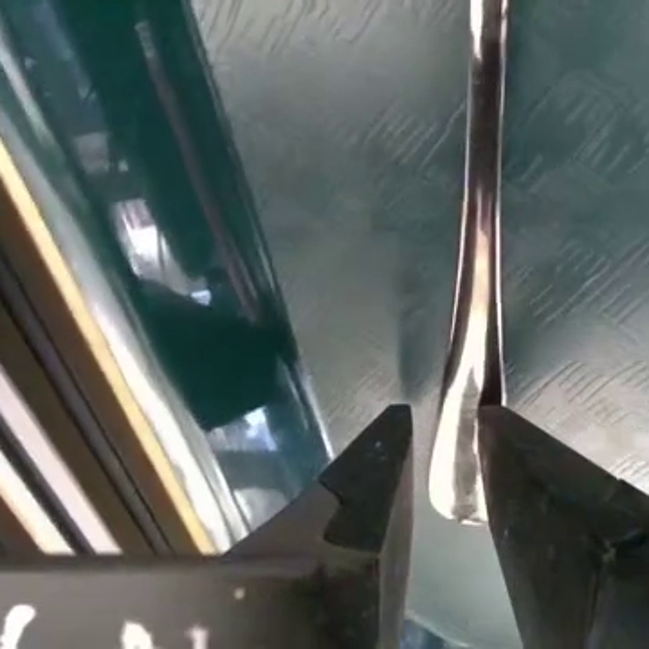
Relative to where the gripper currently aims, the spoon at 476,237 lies 0.1 inches to the right and 1.5 inches up.
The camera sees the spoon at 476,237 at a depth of 3.5 inches.
